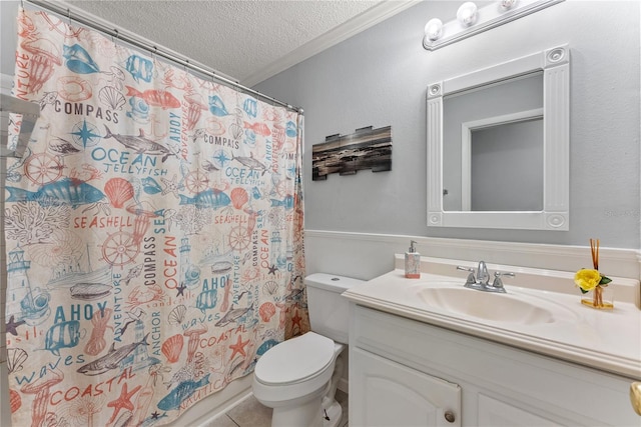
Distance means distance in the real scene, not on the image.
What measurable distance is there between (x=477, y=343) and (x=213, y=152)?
1.46 m

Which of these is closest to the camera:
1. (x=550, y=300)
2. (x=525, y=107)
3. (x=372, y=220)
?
(x=550, y=300)

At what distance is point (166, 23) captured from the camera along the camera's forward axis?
1521 millimetres

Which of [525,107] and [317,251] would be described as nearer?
[525,107]

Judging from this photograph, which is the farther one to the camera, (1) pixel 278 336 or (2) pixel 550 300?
(1) pixel 278 336

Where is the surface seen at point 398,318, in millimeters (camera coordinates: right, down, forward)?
(273, 370, 871)

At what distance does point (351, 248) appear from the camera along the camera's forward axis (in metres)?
1.62

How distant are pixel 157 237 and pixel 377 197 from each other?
120 centimetres

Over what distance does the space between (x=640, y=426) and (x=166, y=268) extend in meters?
1.62

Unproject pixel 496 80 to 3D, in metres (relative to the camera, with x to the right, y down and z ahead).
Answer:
(0.80, -0.60, 1.12)

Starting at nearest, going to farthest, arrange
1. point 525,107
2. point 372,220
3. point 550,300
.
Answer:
point 550,300 → point 525,107 → point 372,220

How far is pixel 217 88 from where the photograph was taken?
1.41 metres

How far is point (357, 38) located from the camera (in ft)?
5.16

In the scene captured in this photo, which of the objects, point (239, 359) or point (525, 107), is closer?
point (525, 107)

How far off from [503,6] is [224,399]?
2473 millimetres

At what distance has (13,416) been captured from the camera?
2.93 feet

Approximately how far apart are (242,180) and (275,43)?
1.02 metres

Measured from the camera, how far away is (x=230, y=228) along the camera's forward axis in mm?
1486

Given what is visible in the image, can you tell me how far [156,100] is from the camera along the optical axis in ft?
3.92

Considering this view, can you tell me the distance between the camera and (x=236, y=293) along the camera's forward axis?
152 centimetres

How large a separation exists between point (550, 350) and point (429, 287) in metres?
0.48

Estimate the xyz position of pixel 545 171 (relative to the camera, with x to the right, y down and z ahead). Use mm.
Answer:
(923, -173, 1016)

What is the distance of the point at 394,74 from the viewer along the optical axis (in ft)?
4.66
